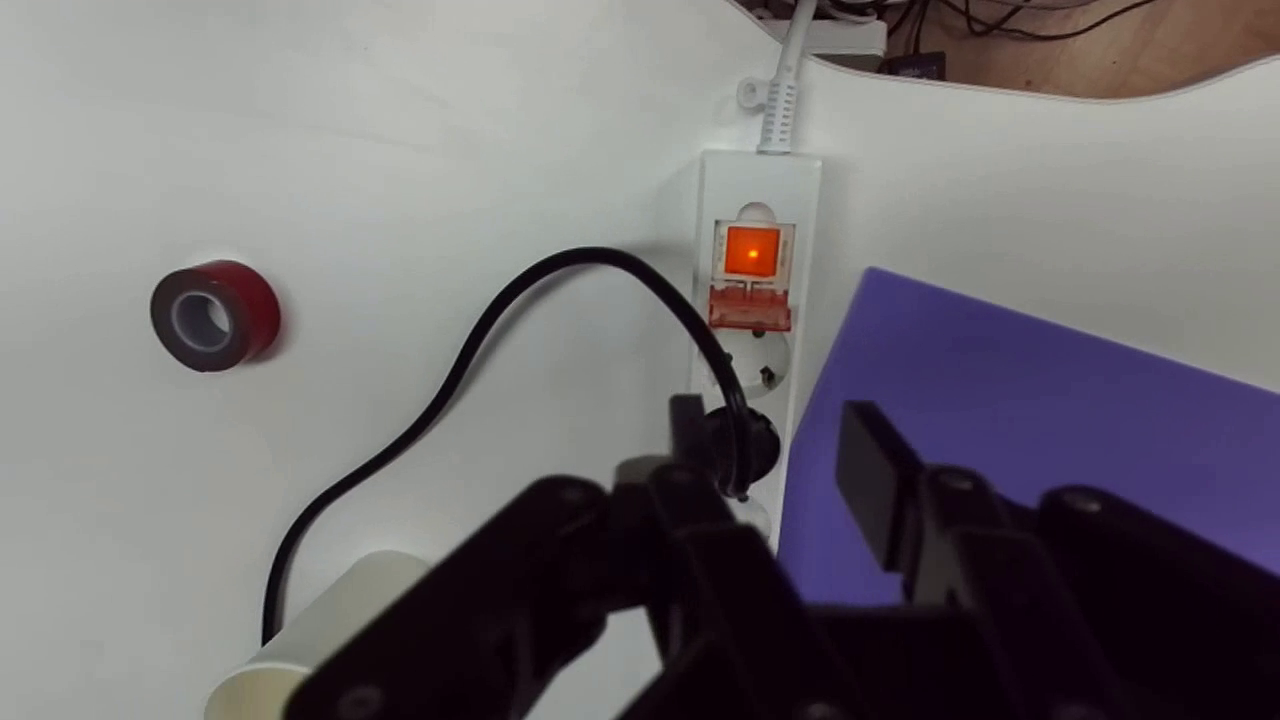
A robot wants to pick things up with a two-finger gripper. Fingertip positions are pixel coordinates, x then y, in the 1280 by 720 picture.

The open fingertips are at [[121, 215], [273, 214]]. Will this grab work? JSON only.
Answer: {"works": false, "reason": "misses"}

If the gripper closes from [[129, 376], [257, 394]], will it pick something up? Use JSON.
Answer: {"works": false, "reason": "misses"}

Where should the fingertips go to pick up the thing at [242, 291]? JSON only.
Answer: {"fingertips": [[187, 243], [263, 375]]}

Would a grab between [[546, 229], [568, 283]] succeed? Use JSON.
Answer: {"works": true}

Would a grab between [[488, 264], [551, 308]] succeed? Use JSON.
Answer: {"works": true}

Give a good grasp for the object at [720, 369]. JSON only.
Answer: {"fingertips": [[669, 351], [768, 344]]}

